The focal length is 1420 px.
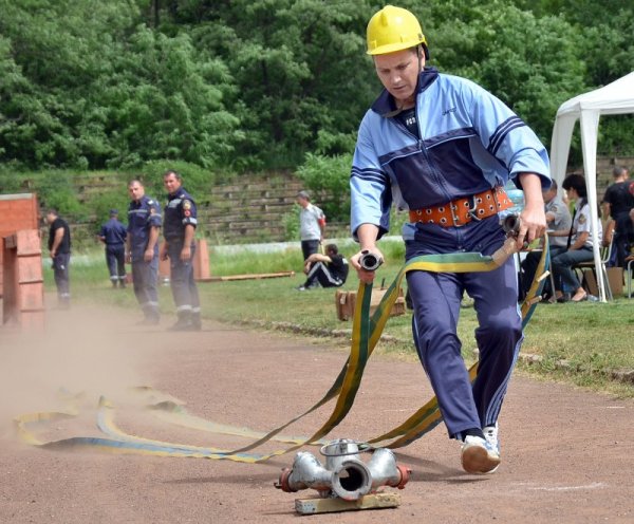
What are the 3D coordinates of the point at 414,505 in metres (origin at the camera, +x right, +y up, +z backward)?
(0.38, -0.94, -5.48)

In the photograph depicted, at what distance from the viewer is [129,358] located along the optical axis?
566 inches

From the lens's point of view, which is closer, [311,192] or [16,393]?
[16,393]

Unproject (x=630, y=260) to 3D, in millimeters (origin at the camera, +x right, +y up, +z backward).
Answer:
(4000, 20, -18078)

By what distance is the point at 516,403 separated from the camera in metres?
9.13

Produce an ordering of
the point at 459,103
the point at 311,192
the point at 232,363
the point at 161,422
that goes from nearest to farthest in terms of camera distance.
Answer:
the point at 459,103
the point at 161,422
the point at 232,363
the point at 311,192

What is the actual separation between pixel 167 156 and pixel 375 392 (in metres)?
48.7

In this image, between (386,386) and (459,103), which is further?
(386,386)

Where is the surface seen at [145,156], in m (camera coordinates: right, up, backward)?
(-7.11, 4.35, -58.62)

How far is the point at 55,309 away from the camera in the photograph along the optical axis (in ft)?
85.8

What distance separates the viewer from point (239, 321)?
63.6 feet

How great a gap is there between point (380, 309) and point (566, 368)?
442 centimetres

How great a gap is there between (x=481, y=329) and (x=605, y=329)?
7.32m

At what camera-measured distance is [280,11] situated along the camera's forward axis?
200 ft

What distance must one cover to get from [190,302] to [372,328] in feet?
38.5

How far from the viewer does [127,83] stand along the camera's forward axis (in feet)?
198

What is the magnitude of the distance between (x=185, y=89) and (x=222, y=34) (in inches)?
188

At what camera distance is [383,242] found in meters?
37.3

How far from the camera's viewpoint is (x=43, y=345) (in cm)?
1658

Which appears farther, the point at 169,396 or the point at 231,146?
the point at 231,146

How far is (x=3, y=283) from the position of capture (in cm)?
2131

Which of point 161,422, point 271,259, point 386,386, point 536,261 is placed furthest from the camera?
point 271,259

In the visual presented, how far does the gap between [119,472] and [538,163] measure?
2454 millimetres
